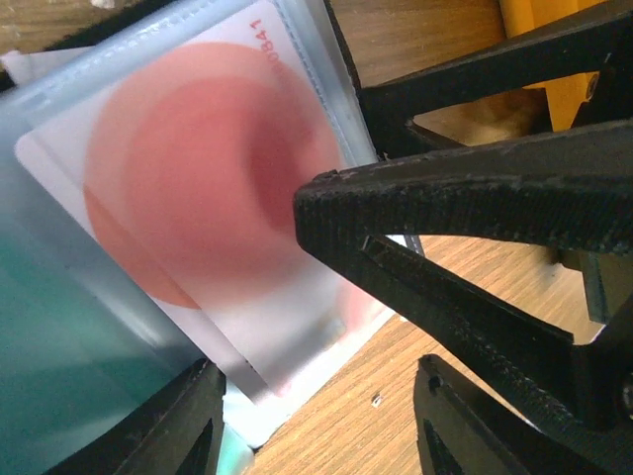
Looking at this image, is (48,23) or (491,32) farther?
(491,32)

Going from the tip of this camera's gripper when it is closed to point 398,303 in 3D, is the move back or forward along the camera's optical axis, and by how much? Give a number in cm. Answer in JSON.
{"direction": "back", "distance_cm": 2.0}

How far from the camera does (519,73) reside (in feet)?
0.297

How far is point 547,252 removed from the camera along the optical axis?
218 millimetres

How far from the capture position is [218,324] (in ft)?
0.283

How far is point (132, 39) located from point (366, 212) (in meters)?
0.050

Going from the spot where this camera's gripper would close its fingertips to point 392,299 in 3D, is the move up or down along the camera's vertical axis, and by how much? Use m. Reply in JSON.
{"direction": "up", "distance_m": 0.023}

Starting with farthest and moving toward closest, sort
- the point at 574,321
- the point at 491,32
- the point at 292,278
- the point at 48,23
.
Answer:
the point at 574,321 → the point at 491,32 → the point at 292,278 → the point at 48,23

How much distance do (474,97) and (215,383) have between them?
95mm

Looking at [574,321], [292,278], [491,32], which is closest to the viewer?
[292,278]

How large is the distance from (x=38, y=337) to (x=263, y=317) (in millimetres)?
44

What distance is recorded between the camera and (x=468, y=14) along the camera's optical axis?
138 mm

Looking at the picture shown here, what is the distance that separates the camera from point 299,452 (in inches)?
4.95

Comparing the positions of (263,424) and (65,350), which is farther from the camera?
(263,424)

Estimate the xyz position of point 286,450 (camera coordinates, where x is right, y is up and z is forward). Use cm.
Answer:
(-0.9, -6.6, 12.2)

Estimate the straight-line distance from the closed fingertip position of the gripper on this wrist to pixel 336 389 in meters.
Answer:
0.039

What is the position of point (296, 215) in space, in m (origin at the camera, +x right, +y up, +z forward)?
(-0.004, 0.005, 0.076)

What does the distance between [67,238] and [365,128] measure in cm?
7.1

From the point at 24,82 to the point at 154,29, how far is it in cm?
2.4

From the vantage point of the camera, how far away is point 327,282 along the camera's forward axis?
9.9 cm

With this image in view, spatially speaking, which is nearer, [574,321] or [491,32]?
[491,32]

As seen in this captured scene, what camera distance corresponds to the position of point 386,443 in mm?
155

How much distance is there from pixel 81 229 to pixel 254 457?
0.273ft

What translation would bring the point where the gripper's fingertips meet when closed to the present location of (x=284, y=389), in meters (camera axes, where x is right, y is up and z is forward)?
(-0.009, -0.005, 0.007)

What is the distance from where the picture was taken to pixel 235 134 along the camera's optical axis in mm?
77

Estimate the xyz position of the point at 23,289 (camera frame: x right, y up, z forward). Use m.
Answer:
(-0.052, -0.009, 0.069)

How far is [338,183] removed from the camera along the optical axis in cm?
6.8
